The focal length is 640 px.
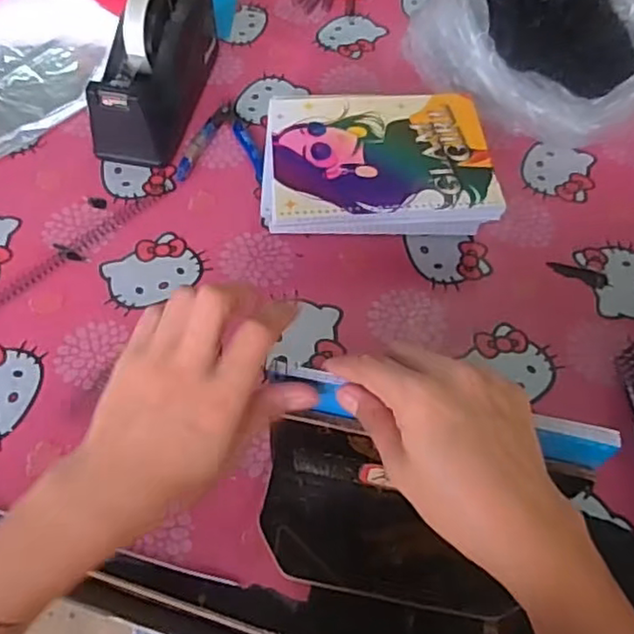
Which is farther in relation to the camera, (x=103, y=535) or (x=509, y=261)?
(x=509, y=261)

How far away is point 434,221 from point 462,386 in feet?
0.839

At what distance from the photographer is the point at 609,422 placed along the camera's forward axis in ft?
1.703

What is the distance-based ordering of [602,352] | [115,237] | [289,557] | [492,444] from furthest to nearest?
[115,237] → [602,352] → [289,557] → [492,444]

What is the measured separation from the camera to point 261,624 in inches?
17.92

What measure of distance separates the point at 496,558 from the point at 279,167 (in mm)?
370

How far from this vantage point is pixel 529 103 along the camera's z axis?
0.612 metres

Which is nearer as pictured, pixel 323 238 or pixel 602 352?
pixel 602 352

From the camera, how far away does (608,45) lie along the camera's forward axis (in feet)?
2.132

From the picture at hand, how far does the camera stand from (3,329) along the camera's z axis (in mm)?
554

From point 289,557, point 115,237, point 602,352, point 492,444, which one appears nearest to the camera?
point 492,444

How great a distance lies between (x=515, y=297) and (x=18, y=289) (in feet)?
1.468

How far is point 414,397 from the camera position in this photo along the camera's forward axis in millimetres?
311

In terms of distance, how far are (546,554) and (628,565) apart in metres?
0.227

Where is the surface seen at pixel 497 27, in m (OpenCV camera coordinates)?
(0.192, -0.309, 0.651)

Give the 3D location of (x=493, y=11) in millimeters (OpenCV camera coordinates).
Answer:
(192, -332, 663)

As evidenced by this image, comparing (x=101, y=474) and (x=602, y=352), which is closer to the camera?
(x=101, y=474)

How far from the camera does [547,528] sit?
0.969 feet

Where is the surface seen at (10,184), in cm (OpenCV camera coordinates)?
(-30.6, -13.4, 63.2)

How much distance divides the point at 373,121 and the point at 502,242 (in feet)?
0.555

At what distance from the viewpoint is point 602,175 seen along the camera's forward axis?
2.143 ft

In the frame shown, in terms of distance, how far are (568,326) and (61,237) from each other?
47.4 cm

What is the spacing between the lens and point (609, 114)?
603mm
